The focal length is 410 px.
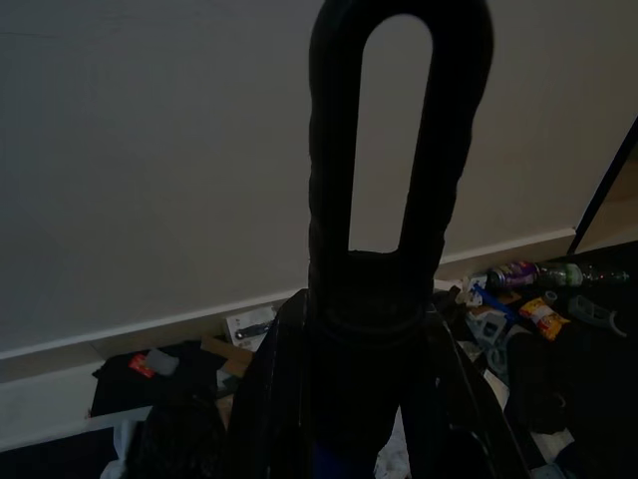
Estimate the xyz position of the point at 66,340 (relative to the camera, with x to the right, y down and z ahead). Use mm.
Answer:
(-484, 191, 758)

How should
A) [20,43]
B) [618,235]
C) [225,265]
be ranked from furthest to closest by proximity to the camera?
[618,235]
[225,265]
[20,43]

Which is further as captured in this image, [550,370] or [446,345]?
[550,370]

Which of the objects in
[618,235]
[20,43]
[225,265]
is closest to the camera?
[20,43]

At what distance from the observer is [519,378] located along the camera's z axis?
69.8cm

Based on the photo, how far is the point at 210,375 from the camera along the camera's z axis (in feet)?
2.54

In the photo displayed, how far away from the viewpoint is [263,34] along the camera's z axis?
47.4 centimetres

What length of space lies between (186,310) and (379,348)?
767mm

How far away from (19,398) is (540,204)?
1081mm

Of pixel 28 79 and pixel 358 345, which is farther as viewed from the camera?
pixel 28 79

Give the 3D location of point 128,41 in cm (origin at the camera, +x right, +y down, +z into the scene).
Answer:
(-21.9, -22.1, 45.0)

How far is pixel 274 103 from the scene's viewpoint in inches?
20.94

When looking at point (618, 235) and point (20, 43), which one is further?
point (618, 235)

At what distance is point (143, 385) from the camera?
2.510ft

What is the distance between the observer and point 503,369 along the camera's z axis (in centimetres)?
72.8

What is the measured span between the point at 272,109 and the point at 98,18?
21.4 cm

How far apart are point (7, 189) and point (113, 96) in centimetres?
20.2

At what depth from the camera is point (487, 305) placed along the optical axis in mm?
823

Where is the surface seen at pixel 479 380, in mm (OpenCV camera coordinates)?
(28, 25, 72)

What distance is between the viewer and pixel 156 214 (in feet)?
2.00

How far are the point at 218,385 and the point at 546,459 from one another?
0.57m

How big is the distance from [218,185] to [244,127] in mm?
101

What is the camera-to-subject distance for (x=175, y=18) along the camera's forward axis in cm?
44.5
